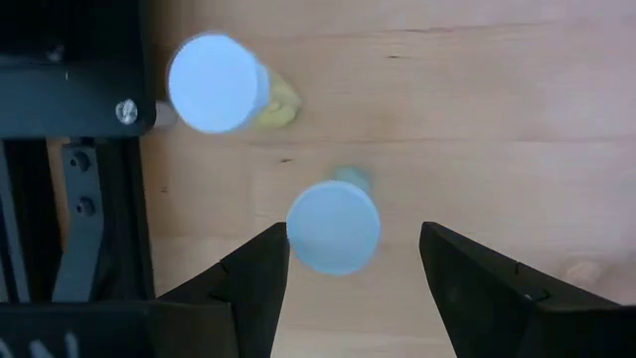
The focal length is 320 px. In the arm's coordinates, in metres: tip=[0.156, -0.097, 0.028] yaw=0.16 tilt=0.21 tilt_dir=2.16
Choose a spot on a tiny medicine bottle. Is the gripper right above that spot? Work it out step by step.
Tiny medicine bottle: at (333, 226)
Where the gripper would land: (350, 237)
Gap right in the image ~ -0.004 m
Gap up in the image ~ 0.011 m
Image right, in the arm's axes = (cos(yaw), sin(yaw)) = (cos(0.16), sin(0.16)) = (0.987, 0.159)
Image up, in the arm's axes = (-sin(yaw), cos(yaw)) = (-0.159, 0.987)
Move = gap right * image right + gap up * image up = -0.004 * (0.987, 0.159) + 0.011 * (-0.159, 0.987) = (-0.006, 0.010) m
Goal = tip + move = (0.156, -0.097) + (-0.006, 0.010) = (0.150, -0.087) m
Length of the move = sqrt((-0.006)**2 + 0.010**2) = 0.012 m
Lined up (within 0.02 m)? 0.012 < 0.02, so yes
